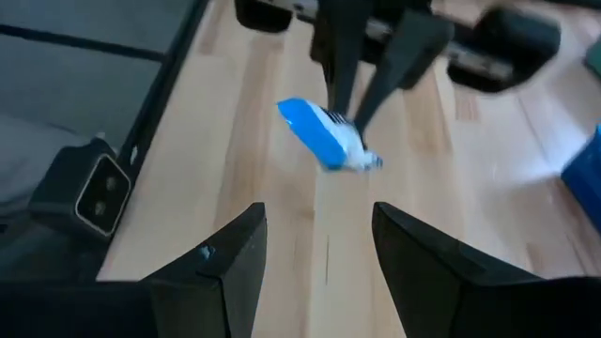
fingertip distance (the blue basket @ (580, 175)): 292 mm
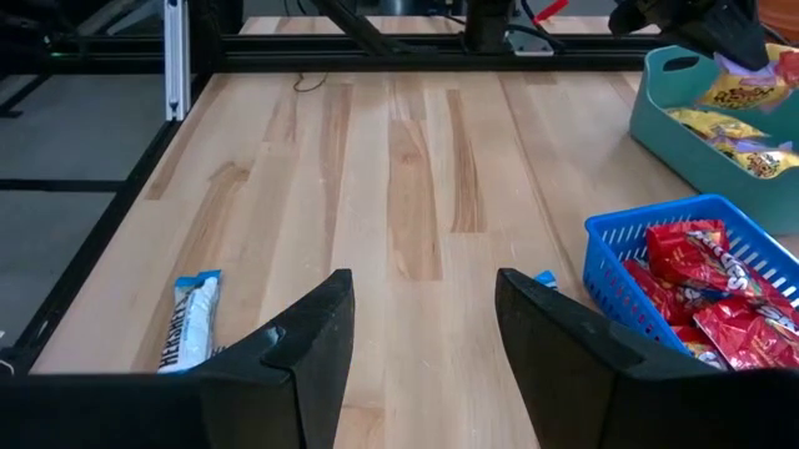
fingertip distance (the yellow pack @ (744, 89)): 379 mm
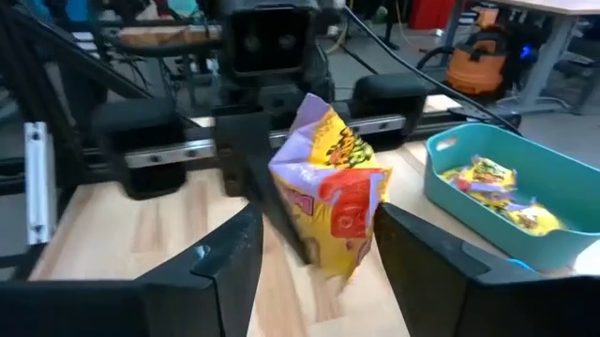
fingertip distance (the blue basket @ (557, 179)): 438 mm
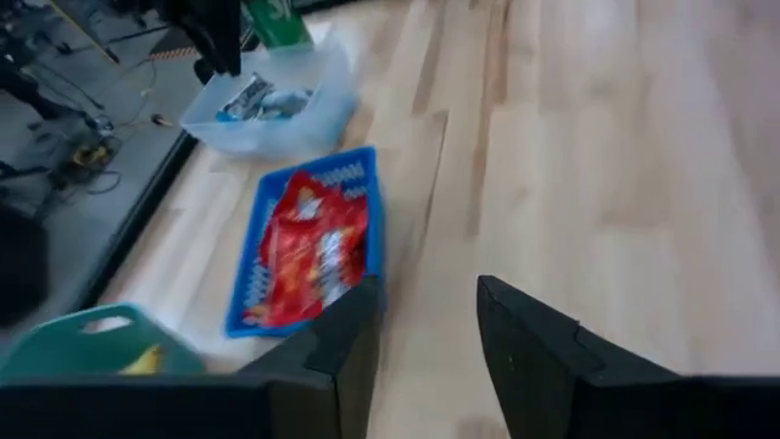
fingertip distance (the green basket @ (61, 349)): 368 mm
